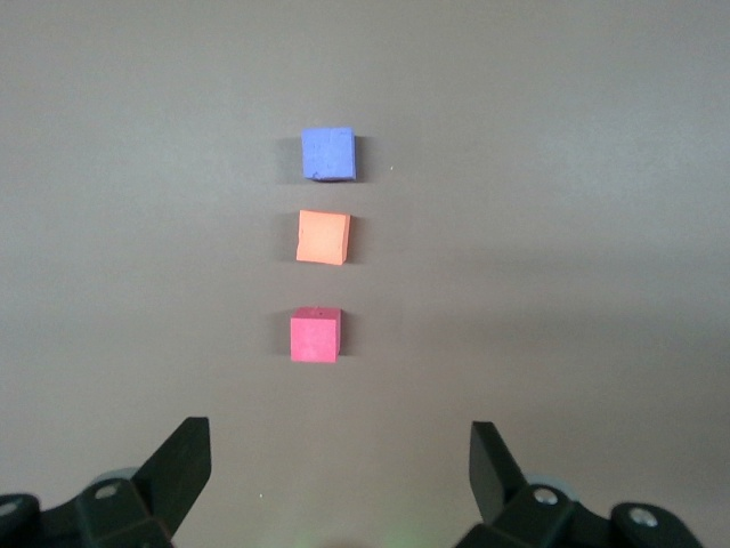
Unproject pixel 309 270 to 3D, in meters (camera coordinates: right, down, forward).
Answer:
(-0.083, -0.013, 0.623)

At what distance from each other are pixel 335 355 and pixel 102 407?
38.3 cm

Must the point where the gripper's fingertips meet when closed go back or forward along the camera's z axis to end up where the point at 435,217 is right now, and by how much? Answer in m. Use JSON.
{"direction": "forward", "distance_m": 0.441}

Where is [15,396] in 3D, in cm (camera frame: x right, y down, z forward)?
(-53.9, 18.0, 66.9)

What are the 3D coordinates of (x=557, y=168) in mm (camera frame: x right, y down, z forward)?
(252, -148, 588)

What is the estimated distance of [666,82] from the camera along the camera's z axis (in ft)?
1.86

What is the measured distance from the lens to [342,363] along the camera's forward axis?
2.113 feet

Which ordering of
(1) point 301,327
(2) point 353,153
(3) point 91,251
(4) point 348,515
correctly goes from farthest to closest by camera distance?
(4) point 348,515, (3) point 91,251, (1) point 301,327, (2) point 353,153

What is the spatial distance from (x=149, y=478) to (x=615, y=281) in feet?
2.10

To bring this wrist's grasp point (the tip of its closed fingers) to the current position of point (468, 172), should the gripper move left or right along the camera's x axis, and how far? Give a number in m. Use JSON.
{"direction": "right", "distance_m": 0.144}

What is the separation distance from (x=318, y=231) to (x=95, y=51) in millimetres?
388

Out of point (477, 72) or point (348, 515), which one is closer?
point (477, 72)

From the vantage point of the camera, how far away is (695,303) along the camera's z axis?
0.61m

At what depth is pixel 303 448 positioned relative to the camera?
0.67 m

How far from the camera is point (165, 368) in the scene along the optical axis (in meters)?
0.65

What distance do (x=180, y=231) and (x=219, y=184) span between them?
87 millimetres

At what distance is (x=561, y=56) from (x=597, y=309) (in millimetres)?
342

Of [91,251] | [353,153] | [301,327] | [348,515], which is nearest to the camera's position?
[353,153]

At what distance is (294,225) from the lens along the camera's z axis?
24.15 inches

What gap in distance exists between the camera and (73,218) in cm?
62.1

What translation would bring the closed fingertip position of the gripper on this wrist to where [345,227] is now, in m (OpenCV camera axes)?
(-0.019, -0.126, 0.392)

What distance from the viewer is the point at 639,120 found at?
575mm

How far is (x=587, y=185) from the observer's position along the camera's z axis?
59.0 cm

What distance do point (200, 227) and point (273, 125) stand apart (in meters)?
0.17

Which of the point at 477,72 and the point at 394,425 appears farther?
the point at 394,425

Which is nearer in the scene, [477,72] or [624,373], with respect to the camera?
[477,72]

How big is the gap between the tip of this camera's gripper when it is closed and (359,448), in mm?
537
